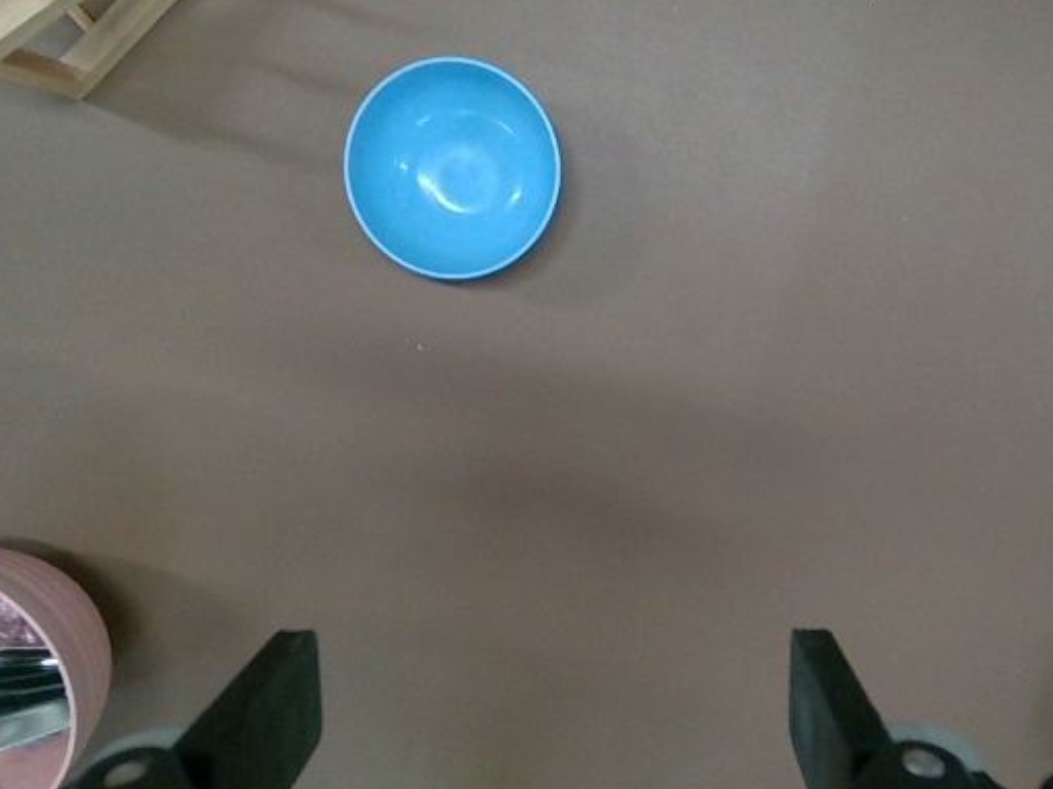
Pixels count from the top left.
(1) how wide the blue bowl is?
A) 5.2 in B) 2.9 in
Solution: A)
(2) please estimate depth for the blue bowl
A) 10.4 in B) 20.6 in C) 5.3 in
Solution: B)
